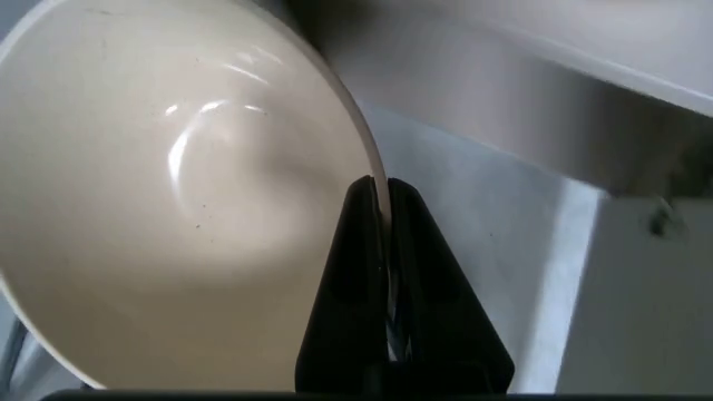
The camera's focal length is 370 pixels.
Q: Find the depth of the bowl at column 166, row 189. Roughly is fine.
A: Around 177mm.
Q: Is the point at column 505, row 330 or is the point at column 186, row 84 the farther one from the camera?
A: The point at column 505, row 330.
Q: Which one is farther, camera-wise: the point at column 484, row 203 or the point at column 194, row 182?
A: The point at column 484, row 203.
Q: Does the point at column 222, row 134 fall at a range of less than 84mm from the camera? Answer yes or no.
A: No.
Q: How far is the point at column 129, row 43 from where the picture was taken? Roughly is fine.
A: Around 145mm.
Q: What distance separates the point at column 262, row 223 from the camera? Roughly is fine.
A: Around 175mm.
